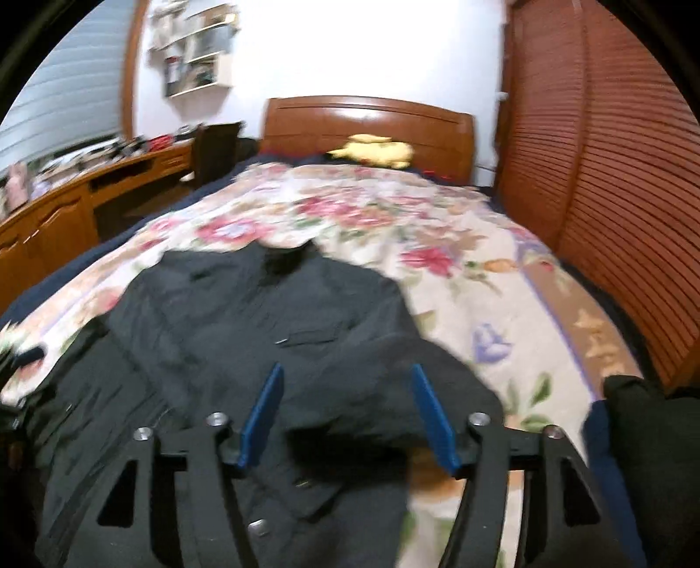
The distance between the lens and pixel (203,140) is 987 millimetres.
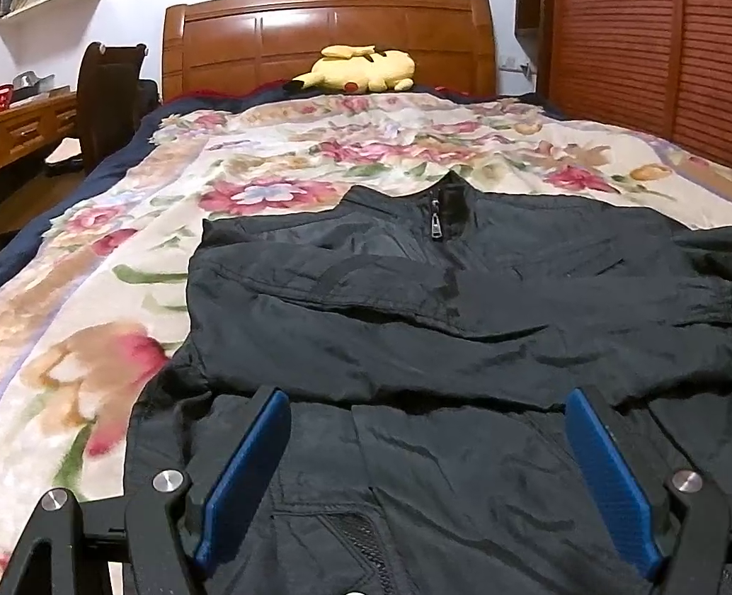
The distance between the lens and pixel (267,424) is 101 millimetres.
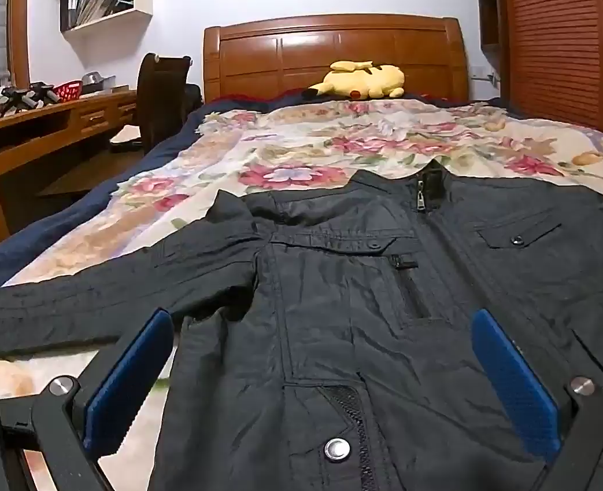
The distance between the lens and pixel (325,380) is 216 millimetres.
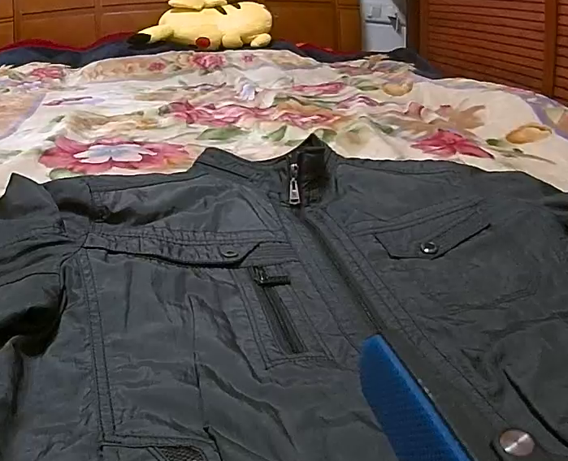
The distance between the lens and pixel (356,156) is 659 millimetres.
